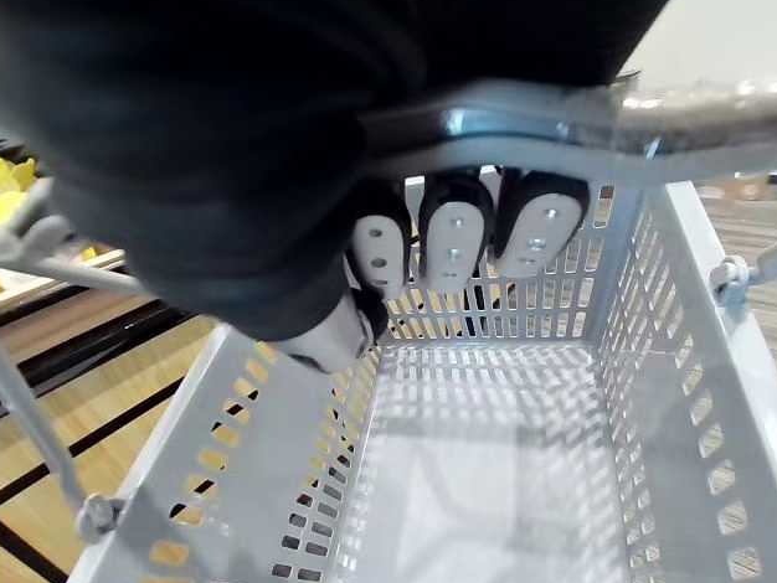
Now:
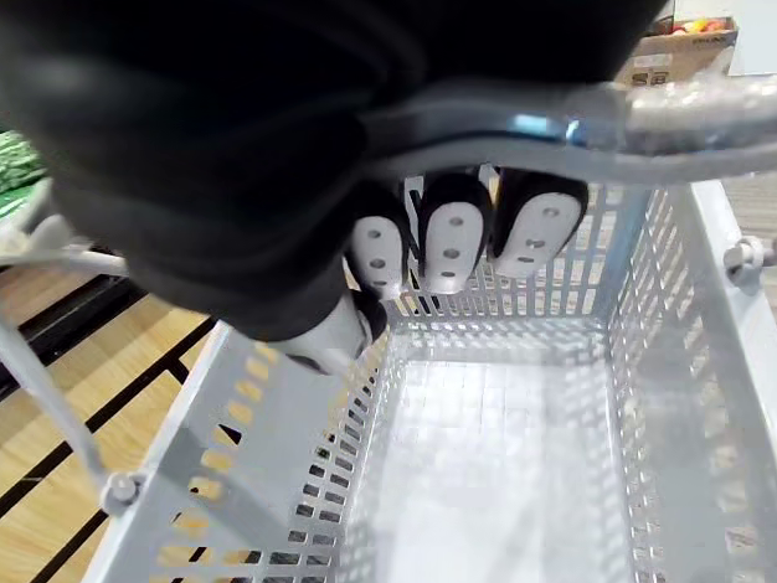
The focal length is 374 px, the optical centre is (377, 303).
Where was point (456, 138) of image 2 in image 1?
on the gripper
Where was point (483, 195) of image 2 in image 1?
on the gripper
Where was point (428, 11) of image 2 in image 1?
on the gripper
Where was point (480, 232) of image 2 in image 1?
on the gripper
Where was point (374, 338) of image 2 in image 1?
on the gripper
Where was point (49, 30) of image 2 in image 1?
on the gripper
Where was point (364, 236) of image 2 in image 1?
on the gripper
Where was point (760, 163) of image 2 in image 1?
on the gripper
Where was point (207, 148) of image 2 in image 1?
on the gripper
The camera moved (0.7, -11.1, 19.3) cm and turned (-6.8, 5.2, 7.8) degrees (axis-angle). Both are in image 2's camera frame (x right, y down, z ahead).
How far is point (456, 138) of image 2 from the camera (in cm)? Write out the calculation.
Match in image 1: it moves with the camera, so can't triangulate
Estimated depth ≈ 6.5 cm
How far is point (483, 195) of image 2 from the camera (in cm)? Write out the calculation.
Match in image 1: it moves with the camera, so can't triangulate
Estimated depth ≈ 8.1 cm
